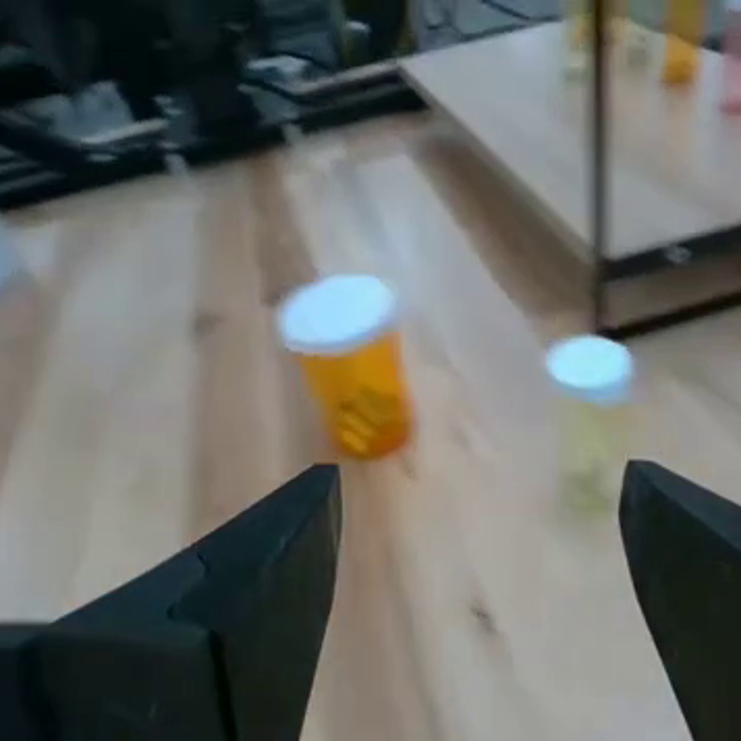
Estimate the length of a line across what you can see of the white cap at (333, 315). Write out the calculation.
True size ≈ 4.5 cm
Edges: (280, 326), (396, 303)
Apparent size = √((396 - 280)² + (326 - 303)²) = 118 px
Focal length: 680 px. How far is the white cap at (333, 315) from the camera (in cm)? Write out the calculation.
Depth = focal length · true size / apparent size = 680 · 4.5 / 118 = 25.9 cm
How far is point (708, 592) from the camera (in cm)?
7.9
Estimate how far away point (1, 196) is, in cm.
59.5
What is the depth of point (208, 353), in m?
0.372
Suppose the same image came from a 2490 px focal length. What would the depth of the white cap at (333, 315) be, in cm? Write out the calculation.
Depth = focal length · true size / apparent size = 2490 · 4.5 / 118 = 95.0 cm
